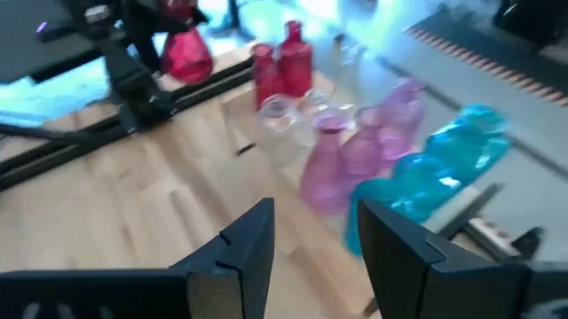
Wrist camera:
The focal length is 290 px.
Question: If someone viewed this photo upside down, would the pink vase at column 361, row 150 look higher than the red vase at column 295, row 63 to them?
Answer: yes

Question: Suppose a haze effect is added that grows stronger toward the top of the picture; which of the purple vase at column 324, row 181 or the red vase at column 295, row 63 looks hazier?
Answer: the red vase

